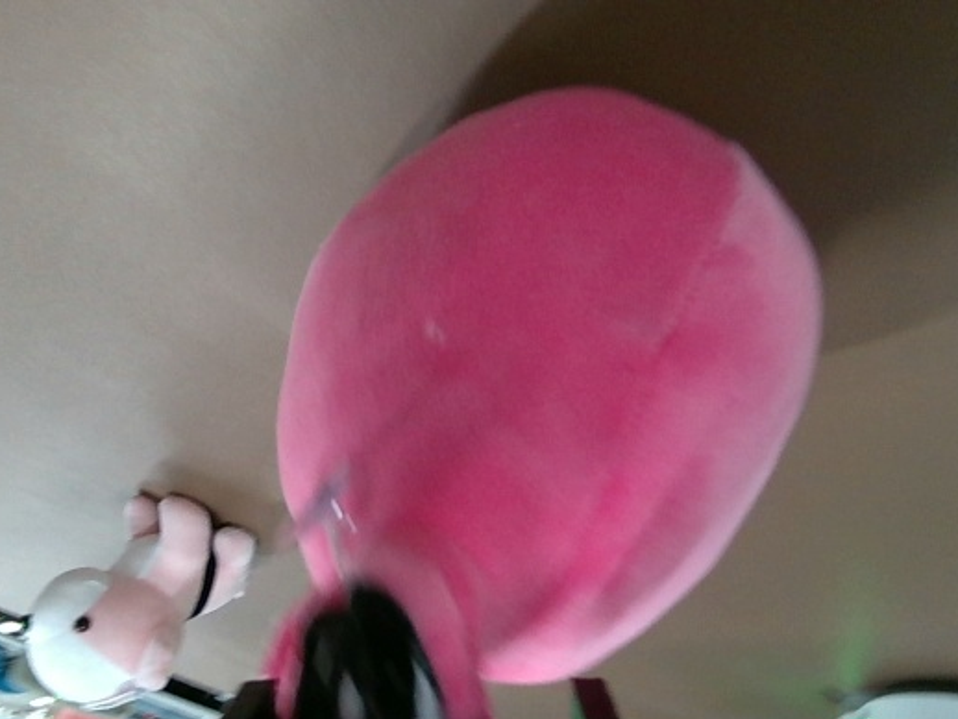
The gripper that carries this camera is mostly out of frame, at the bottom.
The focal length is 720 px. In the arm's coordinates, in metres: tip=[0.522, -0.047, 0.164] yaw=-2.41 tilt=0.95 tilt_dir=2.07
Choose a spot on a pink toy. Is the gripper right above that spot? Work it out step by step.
Pink toy: at (559, 368)
Going straight down, the gripper lands at: (425, 706)
Gap right in the image ≈ 0.012 m
Gap up in the image ≈ 0.058 m
Image right, in the arm's axes = (cos(yaw), sin(yaw)) = (cos(-2.41), sin(-2.41)) = (-0.744, -0.668)
Image up, in the arm's axes = (-sin(yaw), cos(yaw)) = (0.668, -0.744)
Move = gap right × image right + gap up × image up = 0.012 × (-0.744, -0.668) + 0.058 × (0.668, -0.744) = (0.030, -0.051) m
Target = tip + move = (0.522, -0.047) + (0.030, -0.051) = (0.552, -0.098) m
Distance to move = √(0.030² + (-0.051)²) = 0.059 m
Lined up (within 0.02 m)? 0.059 ≥ 0.02, so no
